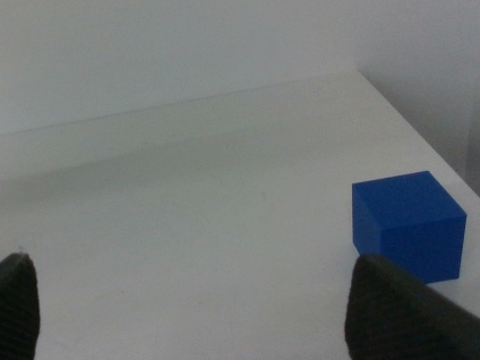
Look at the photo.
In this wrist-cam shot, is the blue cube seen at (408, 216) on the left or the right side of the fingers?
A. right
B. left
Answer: A.
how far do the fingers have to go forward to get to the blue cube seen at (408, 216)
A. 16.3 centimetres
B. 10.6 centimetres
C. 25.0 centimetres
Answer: A.
